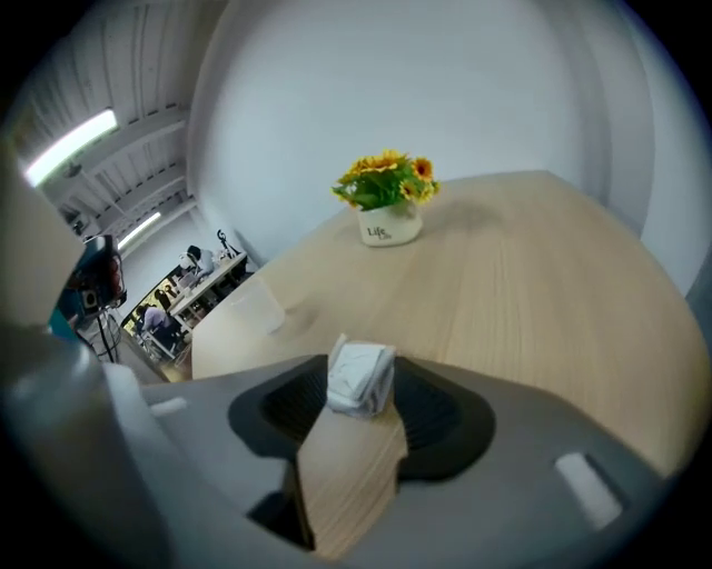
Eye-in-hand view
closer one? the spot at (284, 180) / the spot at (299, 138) The spot at (299, 138).
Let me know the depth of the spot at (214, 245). 3474 millimetres.
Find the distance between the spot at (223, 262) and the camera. 1463 millimetres.
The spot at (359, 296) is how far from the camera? 235 millimetres.
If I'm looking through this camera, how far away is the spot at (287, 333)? 230 millimetres.
